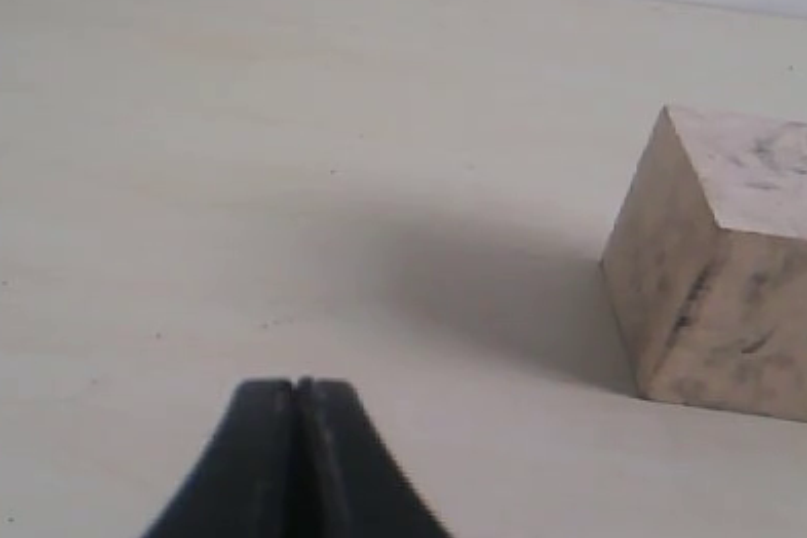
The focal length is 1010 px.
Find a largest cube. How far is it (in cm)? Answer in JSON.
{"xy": [775, 261], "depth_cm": 31.8}
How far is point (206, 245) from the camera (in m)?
0.411
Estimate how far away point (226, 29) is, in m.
0.572
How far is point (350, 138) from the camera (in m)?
0.488
